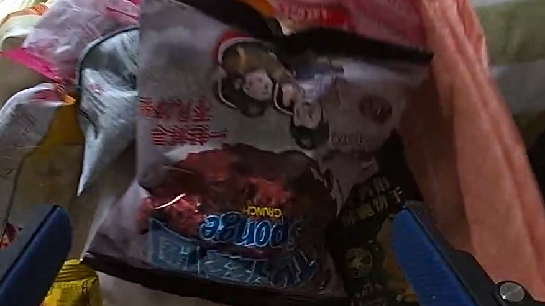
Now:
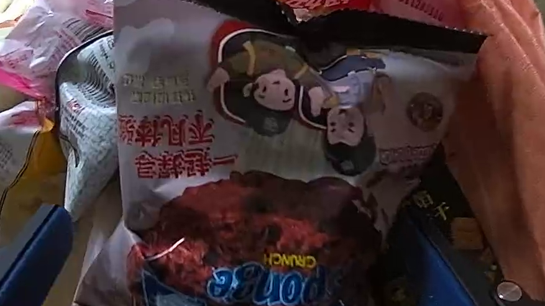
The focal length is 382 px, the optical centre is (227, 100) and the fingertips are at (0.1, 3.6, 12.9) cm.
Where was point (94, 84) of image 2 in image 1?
[113, 71]
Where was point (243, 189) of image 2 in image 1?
[231, 156]
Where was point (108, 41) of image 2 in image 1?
[128, 36]
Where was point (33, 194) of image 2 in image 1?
[49, 162]
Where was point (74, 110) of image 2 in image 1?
[96, 92]
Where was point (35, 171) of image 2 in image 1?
[53, 140]
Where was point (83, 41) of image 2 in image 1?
[104, 35]
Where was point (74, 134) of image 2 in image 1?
[95, 111]
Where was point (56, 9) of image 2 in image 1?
[79, 4]
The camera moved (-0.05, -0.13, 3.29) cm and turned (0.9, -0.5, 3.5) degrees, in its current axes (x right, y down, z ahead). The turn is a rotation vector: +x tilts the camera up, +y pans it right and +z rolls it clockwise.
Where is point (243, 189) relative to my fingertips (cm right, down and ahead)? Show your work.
Match in image 1: (231, 156)
Lens distortion: small
With the camera's turn undone = (231, 156) rotated by (-0.9, 0.5, -3.5) degrees = (238, 162)
Parallax in y = 162 - 189 = -27 px
Pixels from centre = 162 - 100 = 62 px
Depth = (focal length · move down - pixels from centre · move ahead) / parallax = (382 · (-0.13) - 62 · 3.29) / (-27) = (-49.66 - 203.98) / (-27) = -253.64 / (-27) = 9.4 cm
Right of the camera = (x - centre x) · depth / focal length = (243 - 227) · 9.4 / 382 = 0.4 cm
Down from the camera = (y - centre y) · depth / focal length = (189 - 100) · 9.4 / 382 = 2.2 cm
From the fingertips = (right, down, depth) - fingertips = (0.4, 2.2, 9.4) - (0.1, 3.6, 12.9) = (0.3, -1.4, -3.5) cm
Is that point where the fingertips would close? no
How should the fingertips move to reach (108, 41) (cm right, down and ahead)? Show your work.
Match in image 1: (128, 36)
Lens distortion: small
With the camera's turn undone = (128, 36) rotated by (-0.9, 0.5, -3.5) degrees = (128, 48)
Parallax in x = 128 - 108 = 20 px
Pixels from centre = 128 - 227 = -99 px
Depth = (focal length · move right - pixels from centre · move ahead) / parallax = (382 · (-0.05) - (-99) · 3.29) / 20 = (-19.1 - (-325.71)) / 20 = 306.61 / 20 = 15.3 cm
Right of the camera ≈ -5.0 cm
Down from the camera ≈ -2.5 cm
From the fingertips = (right, down, depth) - fingertips = (-5.0, -2.5, 15.3) - (0.1, 3.6, 12.9) = (-5.1, -6.1, 2.4) cm
Is that point where the fingertips would close? no
